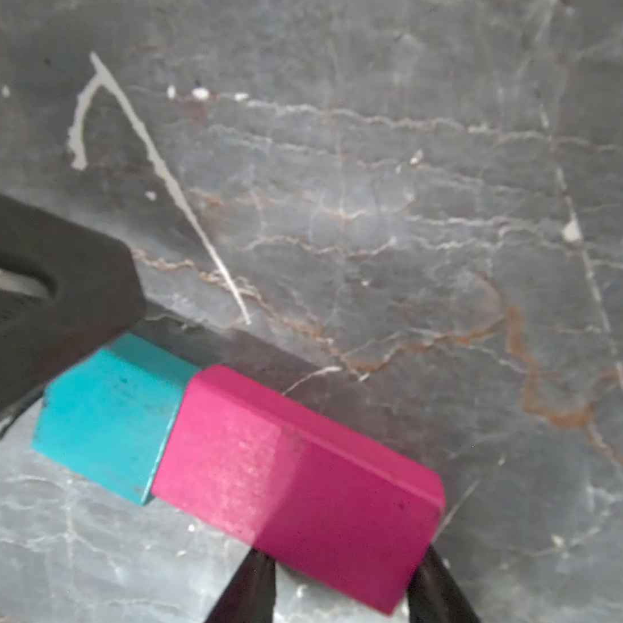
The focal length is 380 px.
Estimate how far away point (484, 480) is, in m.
0.093
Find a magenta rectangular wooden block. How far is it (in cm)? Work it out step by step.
Pixel: (265, 470)
Endpoints: (174, 425), (425, 550)
Apparent size = sqrt((425 - 174)^2 + (550 - 425)^2) = 280 px
Real size ≈ 5.8 cm
Depth = focal length * real size / apparent size = 380 * 5.8 / 280 = 7.9 cm
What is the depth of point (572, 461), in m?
0.090
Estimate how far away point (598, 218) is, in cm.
8.3
